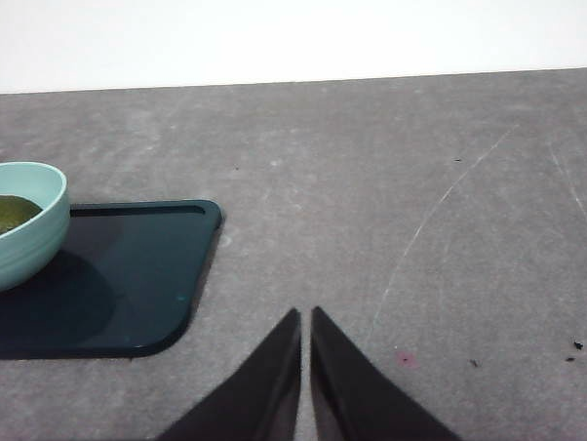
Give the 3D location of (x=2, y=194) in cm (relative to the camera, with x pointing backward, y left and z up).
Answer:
(-34.7, 22.5, 2.0)

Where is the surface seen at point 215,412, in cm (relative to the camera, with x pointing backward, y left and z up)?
(-7.4, 1.3, -3.2)

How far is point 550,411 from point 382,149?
1.010ft

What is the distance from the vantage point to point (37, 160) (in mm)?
497

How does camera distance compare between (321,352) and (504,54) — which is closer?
(321,352)

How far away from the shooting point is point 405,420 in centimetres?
7.1

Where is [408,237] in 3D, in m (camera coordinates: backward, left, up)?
(-0.340, -0.089, -0.013)

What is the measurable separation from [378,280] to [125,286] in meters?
0.175

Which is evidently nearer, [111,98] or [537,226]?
[537,226]

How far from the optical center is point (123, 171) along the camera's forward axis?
0.464 m

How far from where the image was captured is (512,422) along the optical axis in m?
0.213

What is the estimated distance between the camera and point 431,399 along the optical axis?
226 millimetres

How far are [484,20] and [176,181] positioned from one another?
1.636 ft

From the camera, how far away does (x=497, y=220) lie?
13.83 inches

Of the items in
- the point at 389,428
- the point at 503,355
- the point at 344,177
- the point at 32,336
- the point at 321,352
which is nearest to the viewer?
the point at 389,428

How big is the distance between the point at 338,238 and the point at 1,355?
0.233 meters

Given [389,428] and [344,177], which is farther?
[344,177]

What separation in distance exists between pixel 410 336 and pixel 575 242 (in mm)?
161

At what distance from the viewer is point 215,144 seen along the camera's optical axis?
505mm

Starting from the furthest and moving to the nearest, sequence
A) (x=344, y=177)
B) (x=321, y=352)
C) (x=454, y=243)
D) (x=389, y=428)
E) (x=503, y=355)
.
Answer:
(x=344, y=177) > (x=454, y=243) > (x=503, y=355) > (x=321, y=352) > (x=389, y=428)

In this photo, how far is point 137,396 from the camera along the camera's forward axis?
0.239 m

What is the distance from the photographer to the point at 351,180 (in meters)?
0.417

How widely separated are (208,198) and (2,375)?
0.206 m
